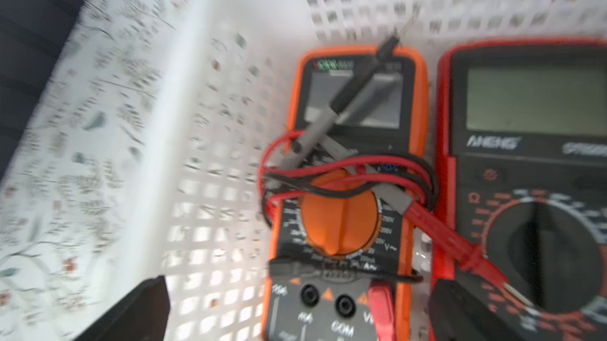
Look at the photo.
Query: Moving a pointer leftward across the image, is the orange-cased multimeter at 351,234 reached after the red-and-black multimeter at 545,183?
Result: yes
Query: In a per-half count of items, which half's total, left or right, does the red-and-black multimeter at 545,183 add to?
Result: right
